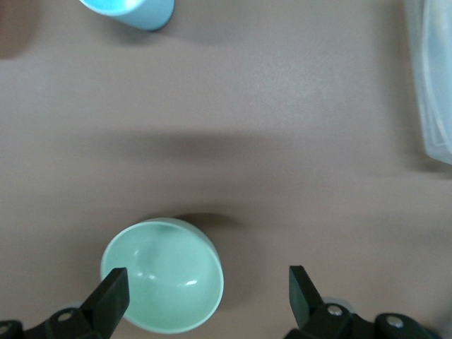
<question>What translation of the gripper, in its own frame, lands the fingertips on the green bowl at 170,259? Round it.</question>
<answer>left 6 cm, down 7 cm, forward 17 cm</answer>
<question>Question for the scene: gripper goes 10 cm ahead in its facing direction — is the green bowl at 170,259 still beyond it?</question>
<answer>yes</answer>
